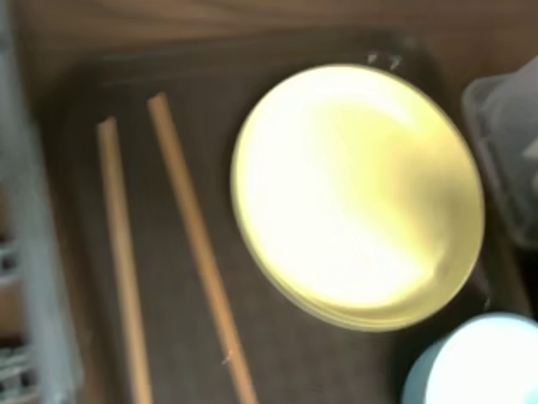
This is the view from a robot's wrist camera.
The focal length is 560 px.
Question: Suppose the planner mirrors the frame horizontally. Which side, left or right, holds the yellow plate at <356, 183>? Format: JSON
Answer: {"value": "left"}

Question: Dragging the blue bowl at <497, 380> to the right in the image: away from the centre or toward the centre? Format: JSON
Answer: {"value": "away from the centre"}

Question: If the hand sits mid-frame, which side of it, right or left, has more room to spare because of the blue bowl at <497, 380>? Format: JSON
Answer: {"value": "left"}

